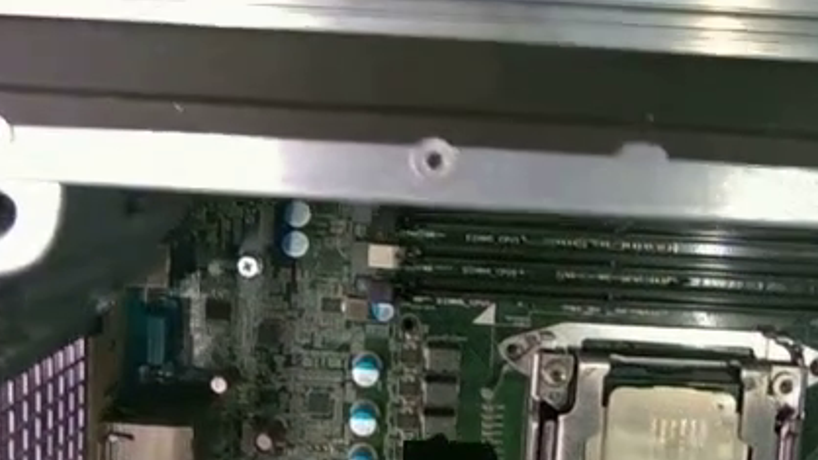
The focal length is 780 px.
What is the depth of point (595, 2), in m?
0.261
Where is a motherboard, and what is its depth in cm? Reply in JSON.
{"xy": [801, 400], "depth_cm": 23.5}
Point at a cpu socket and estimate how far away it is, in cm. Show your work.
Location: (662, 425)
Opposite edges: (528, 428), (798, 449)
Span in pixels = √((798 - 528)² + (449 - 428)²) = 271 px
Physical span ≈ 8.2 cm
Distance from the camera = focal length × physical span / span in pixels = 780 × 8.2 / 271 = 23.6 cm
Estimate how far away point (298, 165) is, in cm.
8.7
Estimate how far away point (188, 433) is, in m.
0.212
